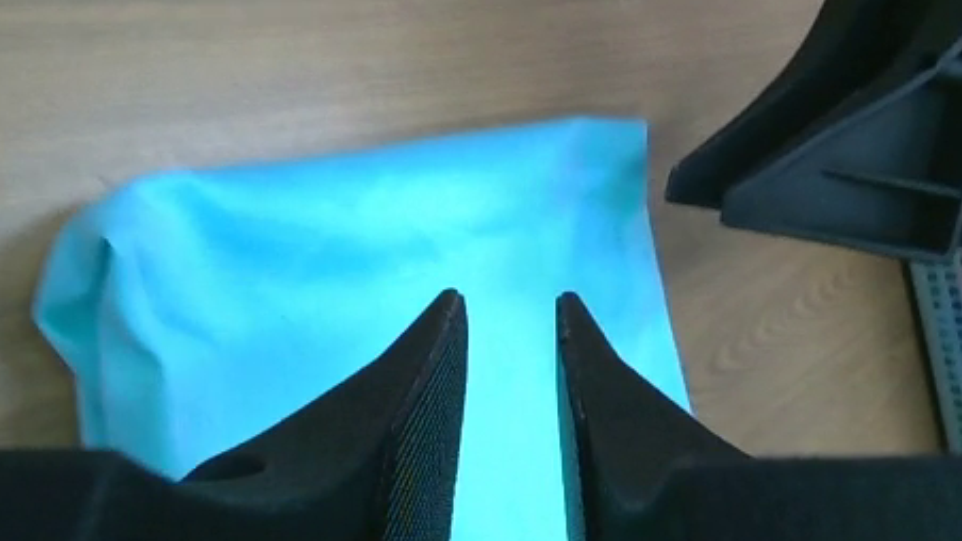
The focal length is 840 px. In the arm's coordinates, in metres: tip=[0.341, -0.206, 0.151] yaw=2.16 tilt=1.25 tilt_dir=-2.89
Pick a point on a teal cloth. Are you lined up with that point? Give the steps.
Teal cloth: at (207, 301)
Going straight down, the gripper lands at: (239, 344)
Error right in the image ≈ -0.011 m
Error up in the image ≈ 0.011 m
Image right, in the arm's axes = (cos(yaw), sin(yaw)) = (cos(2.16), sin(2.16)) = (-0.556, 0.831)
Image up, in the arm's axes = (-sin(yaw), cos(yaw)) = (-0.831, -0.556)
Move = error right × image right + error up × image up = -0.011 × (-0.556, 0.831) + 0.011 × (-0.831, -0.556) = (-0.003, -0.015) m
Target = tip + move = (0.341, -0.206) + (-0.003, -0.015) = (0.338, -0.221) m
Distance to move = √((-0.003)² + (-0.015)²) = 0.015 m
Lined up (within 0.02 m)? 0.015 < 0.02, so yes
